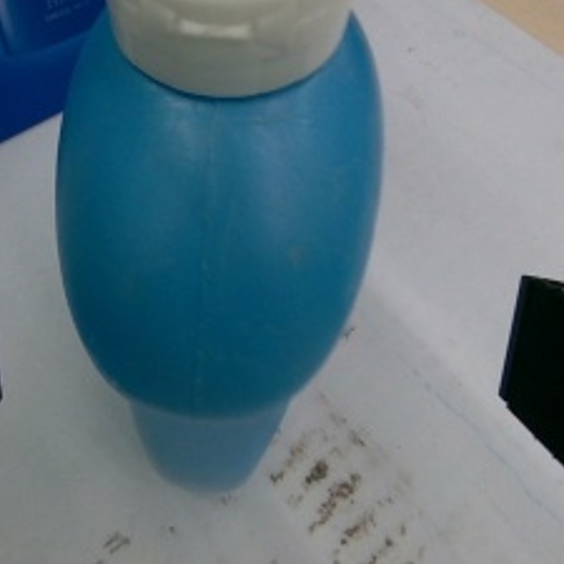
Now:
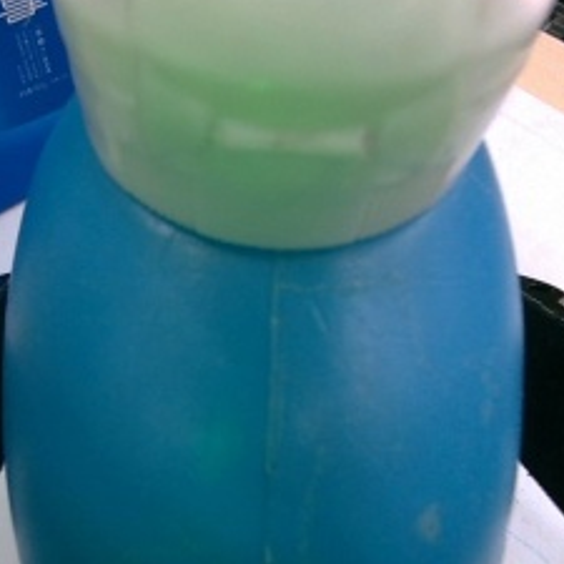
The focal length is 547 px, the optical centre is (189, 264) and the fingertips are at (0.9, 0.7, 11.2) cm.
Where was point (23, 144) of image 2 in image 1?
[49, 63]
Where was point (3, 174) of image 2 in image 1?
[30, 90]
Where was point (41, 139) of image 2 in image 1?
[70, 55]
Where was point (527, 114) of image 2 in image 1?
[520, 52]
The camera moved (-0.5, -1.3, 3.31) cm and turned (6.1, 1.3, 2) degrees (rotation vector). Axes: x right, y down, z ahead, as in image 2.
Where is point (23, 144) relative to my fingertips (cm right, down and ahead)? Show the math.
Match in image 1: (49, 63)
Lens distortion: small, but the parallax is too slight for a reliable depth
Depth ~ 23.9 cm
Right of the camera = (x - centre x) * depth / focal length = (23 - 189) * 23.9 / 547 = -7.3 cm
Down from the camera = (y - centre y) * depth / focal length = (144 - 264) * 23.9 / 547 = -5.2 cm
From the fingertips = (right, down, depth) - fingertips = (-7.3, -5.2, 23.9) - (0.9, 0.7, 11.2) = (-8.2, -5.9, 12.7) cm
Is that point where the fingertips would close? no
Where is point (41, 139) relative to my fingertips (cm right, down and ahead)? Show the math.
Match in image 1: (70, 55)
Lens distortion: small, but the parallax is too slight for a reliable depth
Depth ~ 24.4 cm
Right of the camera = (x - centre x) * depth / focal length = (41 - 189) * 24.4 / 547 = -6.6 cm
Down from the camera = (y - centre y) * depth / focal length = (139 - 264) * 24.4 / 547 = -5.6 cm
From the fingertips = (right, down, depth) - fingertips = (-6.6, -5.6, 24.4) - (0.9, 0.7, 11.2) = (-7.5, -6.3, 13.2) cm
Is that point where the fingertips would close? no
